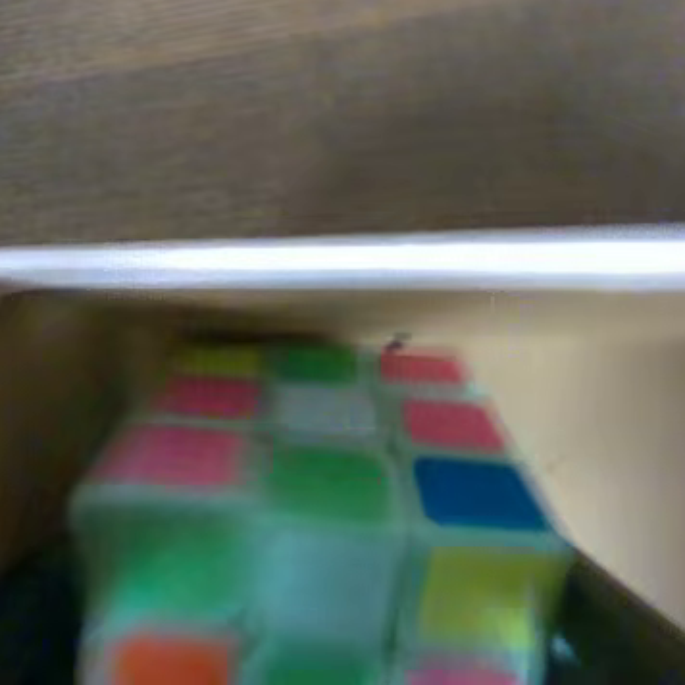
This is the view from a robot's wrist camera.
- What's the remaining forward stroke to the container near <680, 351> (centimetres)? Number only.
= 6.4
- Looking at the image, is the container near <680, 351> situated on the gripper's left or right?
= right
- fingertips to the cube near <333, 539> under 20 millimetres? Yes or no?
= no
